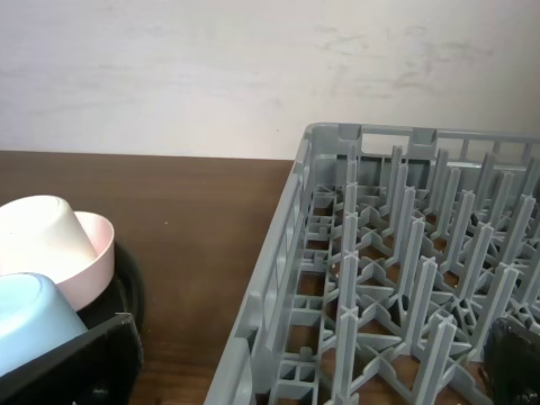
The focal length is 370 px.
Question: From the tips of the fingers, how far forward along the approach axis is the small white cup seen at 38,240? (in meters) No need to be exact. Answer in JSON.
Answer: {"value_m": 0.17}

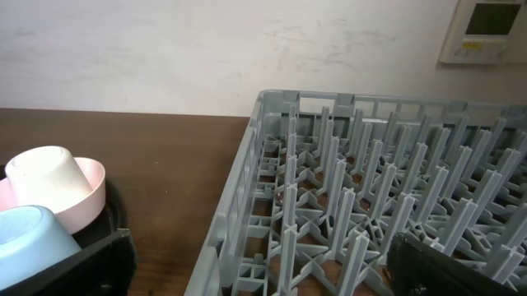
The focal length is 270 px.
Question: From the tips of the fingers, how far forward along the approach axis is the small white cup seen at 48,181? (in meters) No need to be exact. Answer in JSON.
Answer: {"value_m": 0.16}

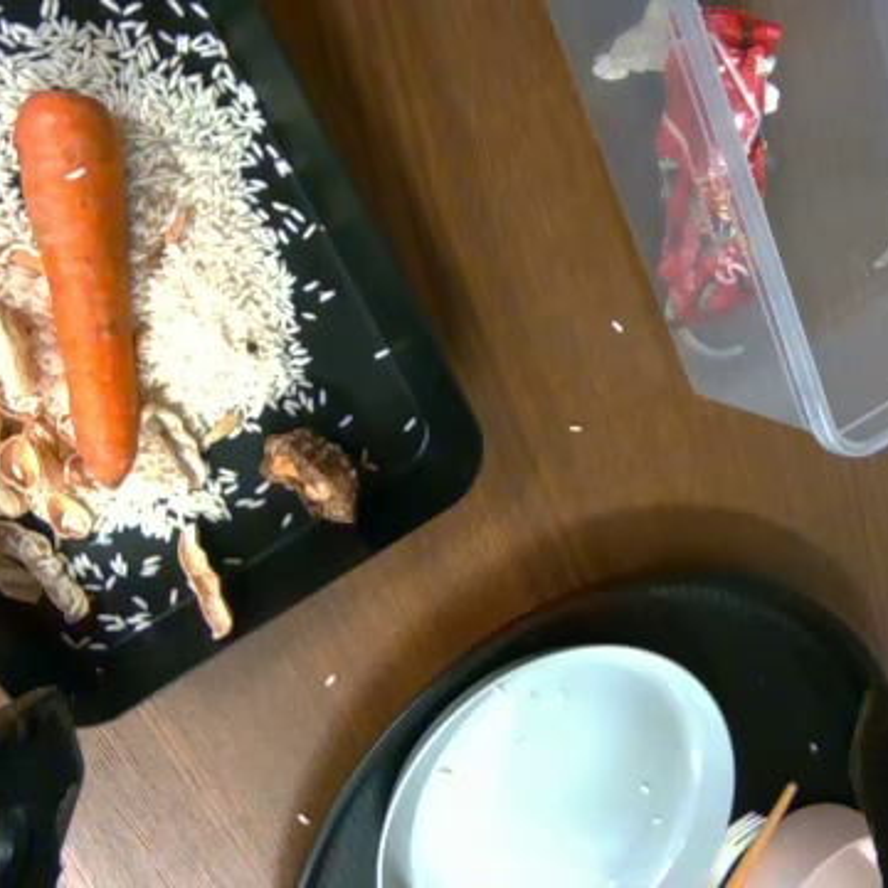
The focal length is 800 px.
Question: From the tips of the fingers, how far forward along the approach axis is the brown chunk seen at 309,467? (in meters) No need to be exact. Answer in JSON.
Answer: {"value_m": 0.20}

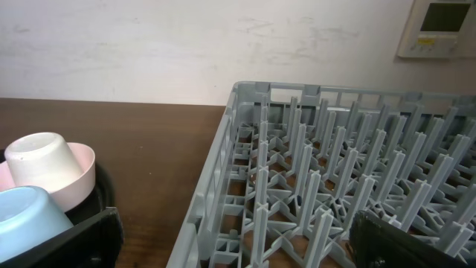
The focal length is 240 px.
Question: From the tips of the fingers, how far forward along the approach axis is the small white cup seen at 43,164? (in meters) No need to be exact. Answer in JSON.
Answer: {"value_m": 0.16}

